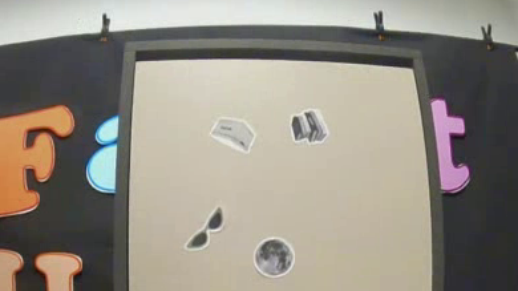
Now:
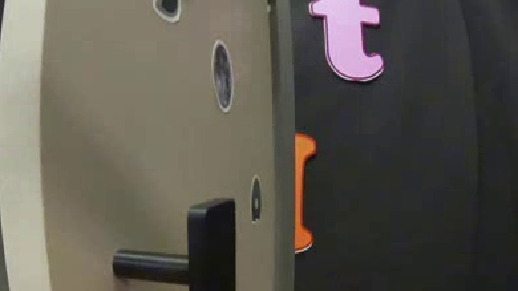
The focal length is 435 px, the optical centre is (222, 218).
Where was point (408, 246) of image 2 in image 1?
out of view
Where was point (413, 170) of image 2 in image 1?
[494, 269]
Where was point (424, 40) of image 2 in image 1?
[504, 146]
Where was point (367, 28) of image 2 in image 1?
[455, 139]
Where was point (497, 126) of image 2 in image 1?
out of view
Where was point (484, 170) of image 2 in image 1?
out of view
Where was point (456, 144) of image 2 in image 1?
out of view
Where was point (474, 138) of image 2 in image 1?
out of view
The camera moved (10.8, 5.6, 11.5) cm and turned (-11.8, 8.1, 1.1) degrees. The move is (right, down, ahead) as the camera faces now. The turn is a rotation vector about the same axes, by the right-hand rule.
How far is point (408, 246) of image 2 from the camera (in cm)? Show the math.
Match in image 1: out of view, so can't triangulate
Depth by eye ≈ 91.0 cm
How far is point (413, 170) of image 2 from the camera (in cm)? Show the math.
Match in image 1: (494, 269)
Lens distortion: too large to triangulate
Depth by eye ≈ 89.2 cm
